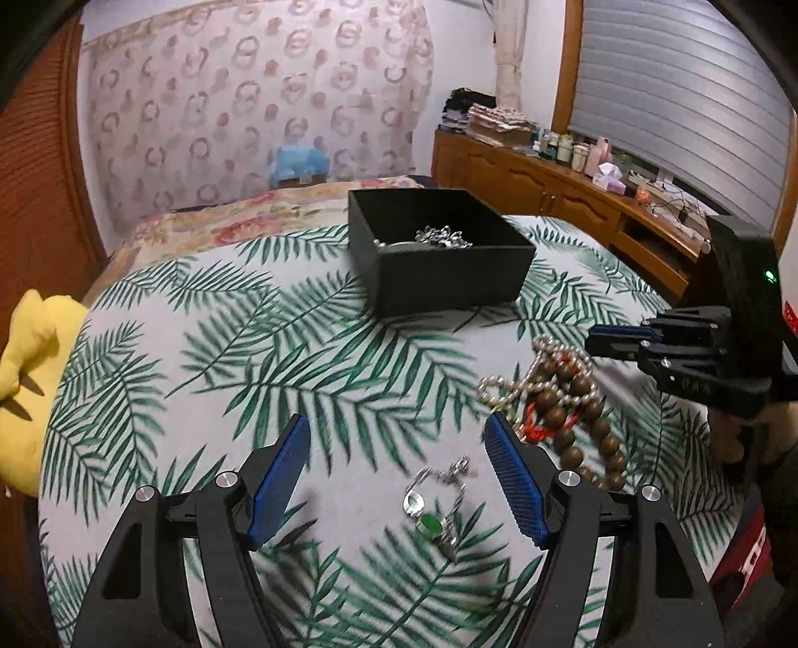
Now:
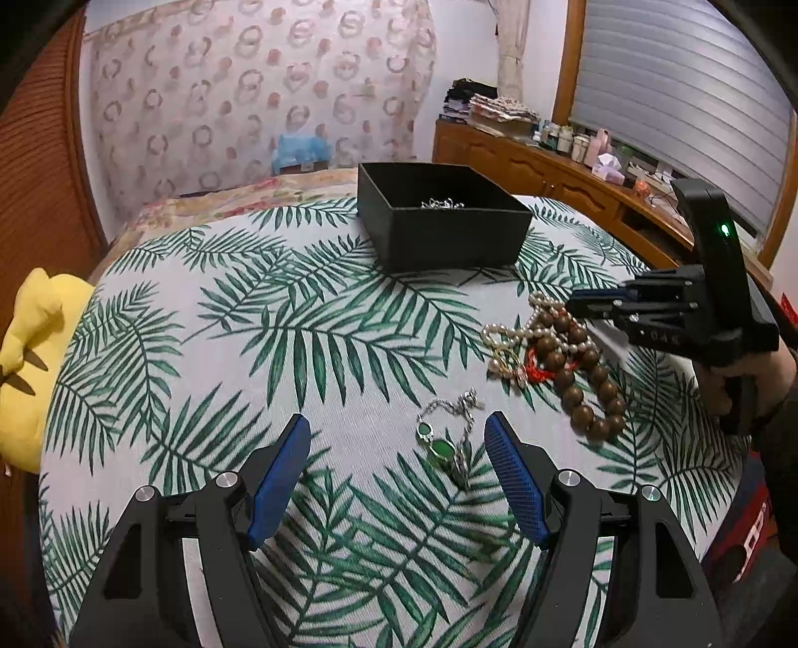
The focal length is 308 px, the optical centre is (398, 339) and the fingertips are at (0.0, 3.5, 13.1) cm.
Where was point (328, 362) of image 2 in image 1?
[313, 425]
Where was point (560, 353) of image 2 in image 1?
[561, 407]
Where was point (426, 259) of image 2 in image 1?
[420, 297]
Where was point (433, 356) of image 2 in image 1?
[425, 417]
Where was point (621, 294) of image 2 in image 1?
[645, 334]
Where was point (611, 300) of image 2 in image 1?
[637, 340]
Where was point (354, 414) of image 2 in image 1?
[340, 485]
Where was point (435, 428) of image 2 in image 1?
[424, 499]
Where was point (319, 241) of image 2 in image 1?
[307, 278]
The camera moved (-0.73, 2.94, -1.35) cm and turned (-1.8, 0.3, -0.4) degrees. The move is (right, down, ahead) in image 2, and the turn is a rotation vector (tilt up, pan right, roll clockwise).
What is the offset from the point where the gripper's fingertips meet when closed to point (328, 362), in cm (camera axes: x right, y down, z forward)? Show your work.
In image 1: (313, 425)
Lens distortion: too large to triangulate
Estimated depth ~ 17.6 cm
Right of the camera = (x - centre x) * depth / focal length = (328 - 398) * 17.6 / 308 = -4.0 cm
Down from the camera = (y - centre y) * depth / focal length = (362 - 339) * 17.6 / 308 = 1.3 cm
Offset = (right, down, depth) - fingertips = (-4.0, 1.3, 17.6) - (0.0, 3.5, 13.1) = (-4.0, -2.2, 4.5) cm
Between the fingers? no
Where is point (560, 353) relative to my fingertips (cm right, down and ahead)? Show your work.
In image 1: (561, 407)
Lens distortion: too large to triangulate
Estimated depth ~ 18.2 cm
Right of the camera ~ 10.6 cm
Down from the camera ~ 0.9 cm
Offset = (right, down, depth) - fingertips = (10.6, 0.9, 18.2) - (0.0, 3.5, 13.1) = (10.6, -2.6, 5.1) cm
Between the fingers? no
